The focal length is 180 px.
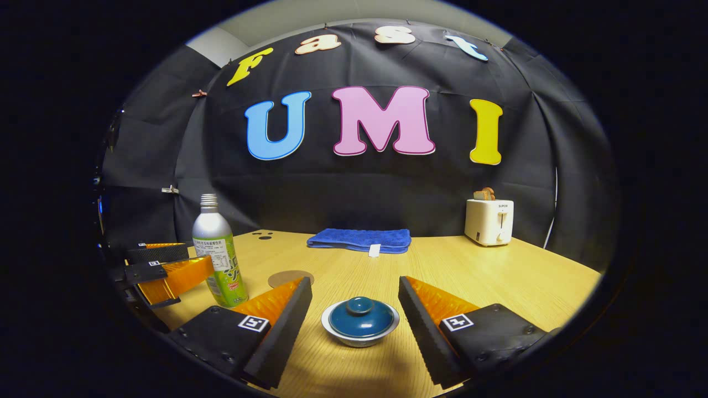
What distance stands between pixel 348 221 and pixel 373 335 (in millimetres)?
635

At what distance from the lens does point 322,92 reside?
586 millimetres

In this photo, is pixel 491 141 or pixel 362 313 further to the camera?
pixel 491 141

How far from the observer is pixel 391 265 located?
17.30 inches

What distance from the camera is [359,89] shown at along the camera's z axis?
1.848 ft

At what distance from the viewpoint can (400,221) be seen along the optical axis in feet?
2.356

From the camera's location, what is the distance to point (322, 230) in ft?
2.583

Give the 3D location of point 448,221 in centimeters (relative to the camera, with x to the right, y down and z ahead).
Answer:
(40.3, 8.6, 68.5)

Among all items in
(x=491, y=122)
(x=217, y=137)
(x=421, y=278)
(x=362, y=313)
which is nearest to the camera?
(x=362, y=313)

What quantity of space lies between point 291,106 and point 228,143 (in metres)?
0.382

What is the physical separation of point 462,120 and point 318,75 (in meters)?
0.639

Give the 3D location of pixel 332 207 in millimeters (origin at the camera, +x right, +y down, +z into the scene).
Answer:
(-96, 18, 738)

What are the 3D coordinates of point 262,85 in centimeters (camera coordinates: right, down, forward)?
(-44.0, -63.8, 57.4)

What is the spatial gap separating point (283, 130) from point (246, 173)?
29.2cm

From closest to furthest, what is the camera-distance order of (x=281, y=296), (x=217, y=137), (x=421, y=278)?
(x=281, y=296) < (x=421, y=278) < (x=217, y=137)

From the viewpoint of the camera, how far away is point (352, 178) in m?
0.687

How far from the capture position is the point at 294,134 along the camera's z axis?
64.2 cm

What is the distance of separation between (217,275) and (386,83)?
2.671ft

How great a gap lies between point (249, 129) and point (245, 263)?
24.91 inches

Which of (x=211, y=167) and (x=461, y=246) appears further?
(x=211, y=167)

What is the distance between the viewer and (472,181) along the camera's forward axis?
61.6 cm

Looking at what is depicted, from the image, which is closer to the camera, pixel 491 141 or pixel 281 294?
pixel 281 294

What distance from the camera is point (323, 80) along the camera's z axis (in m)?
0.571
